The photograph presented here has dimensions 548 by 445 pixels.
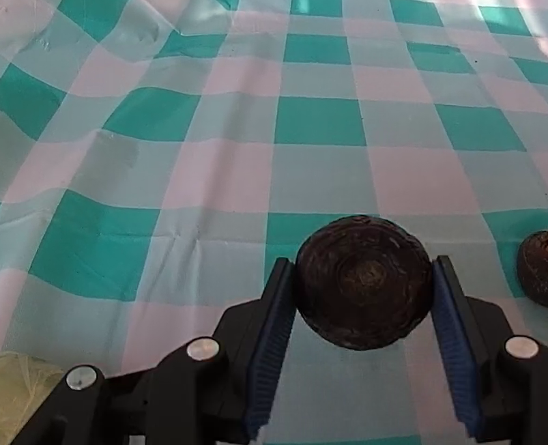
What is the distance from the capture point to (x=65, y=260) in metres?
0.18

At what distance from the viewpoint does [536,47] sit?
36.8 cm

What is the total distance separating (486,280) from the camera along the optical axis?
0.583ft

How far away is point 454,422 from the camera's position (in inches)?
5.32

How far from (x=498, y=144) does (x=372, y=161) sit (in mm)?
94

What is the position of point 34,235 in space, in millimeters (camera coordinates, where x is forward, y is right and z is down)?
(183, -119, 10)

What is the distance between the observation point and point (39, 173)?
230 millimetres

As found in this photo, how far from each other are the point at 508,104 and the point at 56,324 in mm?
335

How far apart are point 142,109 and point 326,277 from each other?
0.689 feet

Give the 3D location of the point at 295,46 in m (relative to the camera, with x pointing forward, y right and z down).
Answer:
(0.345, 0.015, -0.153)

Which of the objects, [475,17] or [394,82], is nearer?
[394,82]

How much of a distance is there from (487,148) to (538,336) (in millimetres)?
139

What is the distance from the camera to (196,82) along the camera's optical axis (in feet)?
0.98

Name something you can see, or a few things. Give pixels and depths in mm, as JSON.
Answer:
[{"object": "checked tablecloth", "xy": [310, 120], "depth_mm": 265}, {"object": "dark brown round fruit", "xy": [363, 299], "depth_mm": 109}]

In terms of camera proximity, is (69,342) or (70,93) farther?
(70,93)

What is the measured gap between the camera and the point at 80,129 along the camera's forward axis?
0.847ft

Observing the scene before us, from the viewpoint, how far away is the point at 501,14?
403 mm

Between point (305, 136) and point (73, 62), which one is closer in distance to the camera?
point (305, 136)
